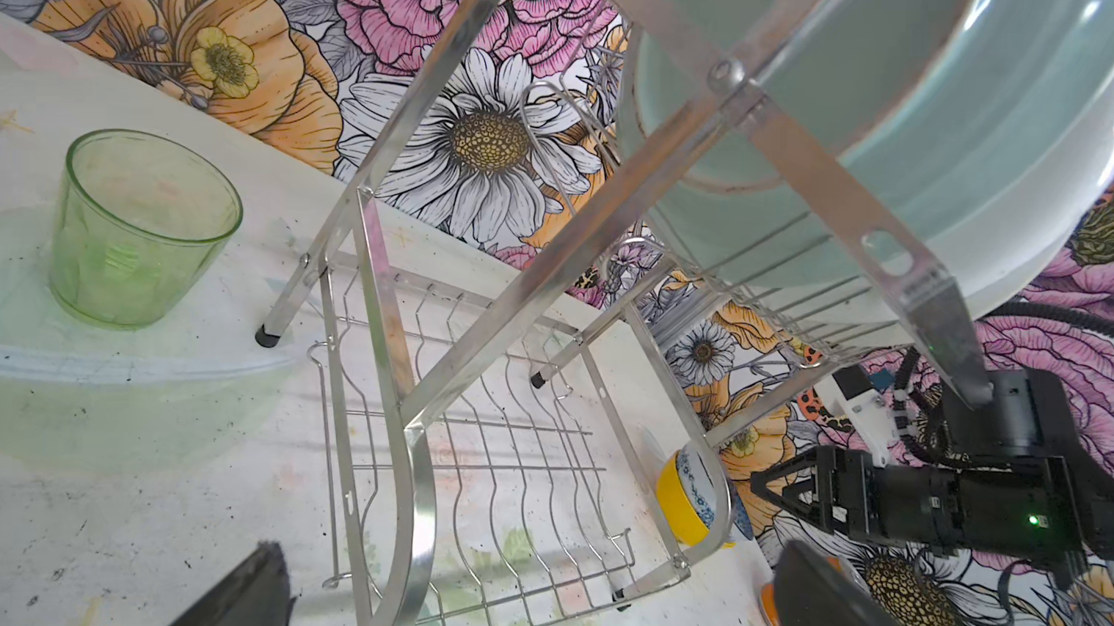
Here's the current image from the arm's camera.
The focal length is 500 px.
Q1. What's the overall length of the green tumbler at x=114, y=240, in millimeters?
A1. 111 mm

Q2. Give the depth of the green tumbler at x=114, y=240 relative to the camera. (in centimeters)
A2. 25.6 cm

